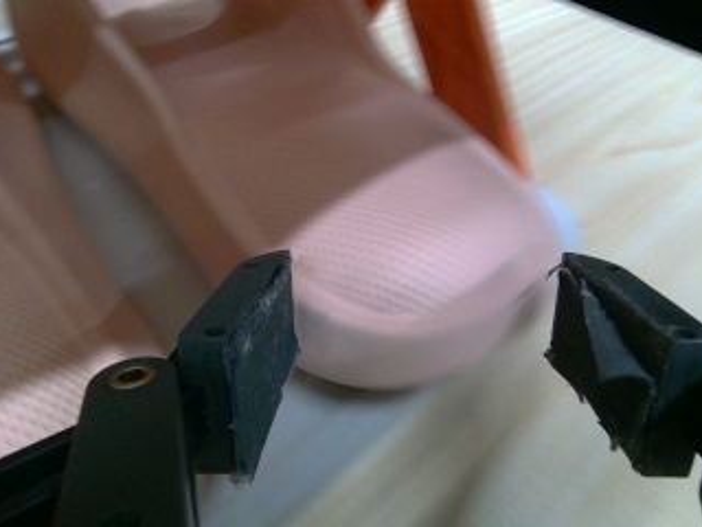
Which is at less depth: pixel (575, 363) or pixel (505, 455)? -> pixel (575, 363)
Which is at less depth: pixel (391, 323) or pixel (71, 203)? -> pixel (391, 323)
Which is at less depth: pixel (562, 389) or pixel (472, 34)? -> pixel (562, 389)
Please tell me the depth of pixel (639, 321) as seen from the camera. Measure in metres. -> approx. 0.072 metres
